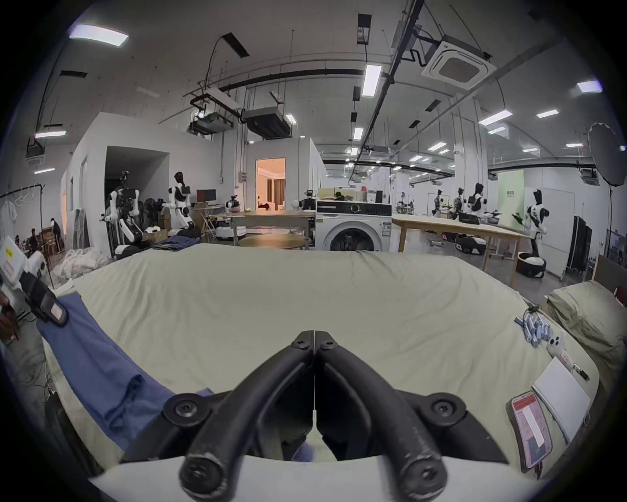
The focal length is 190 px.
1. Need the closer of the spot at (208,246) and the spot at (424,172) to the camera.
spot at (208,246)
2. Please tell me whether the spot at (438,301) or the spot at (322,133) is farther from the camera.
spot at (322,133)
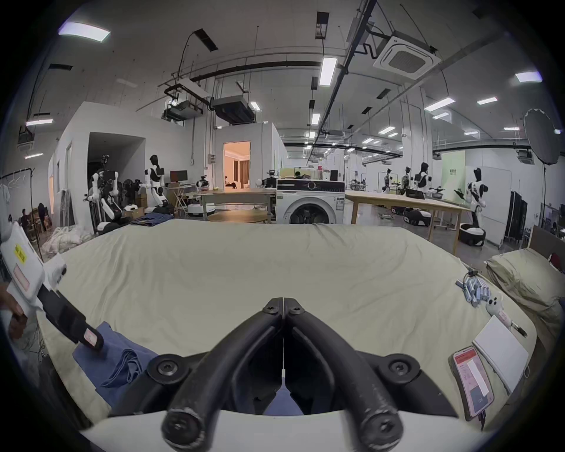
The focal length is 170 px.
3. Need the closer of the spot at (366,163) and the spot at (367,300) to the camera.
spot at (367,300)
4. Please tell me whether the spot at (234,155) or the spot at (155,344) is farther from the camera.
spot at (234,155)
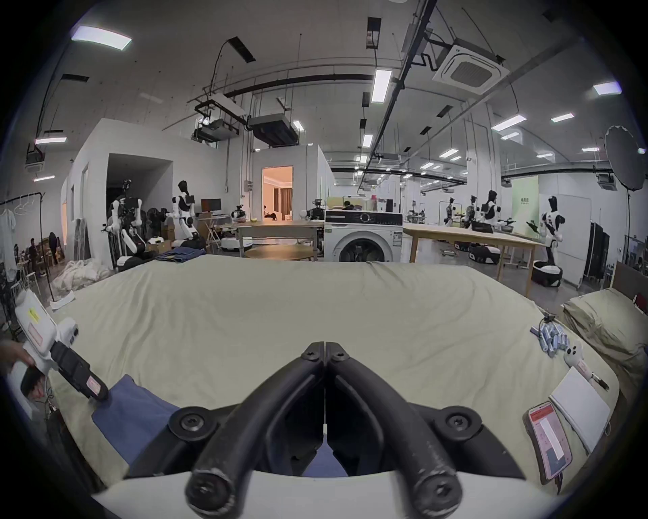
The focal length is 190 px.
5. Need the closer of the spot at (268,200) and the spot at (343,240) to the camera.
spot at (343,240)
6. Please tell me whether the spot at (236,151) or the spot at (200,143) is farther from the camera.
spot at (236,151)
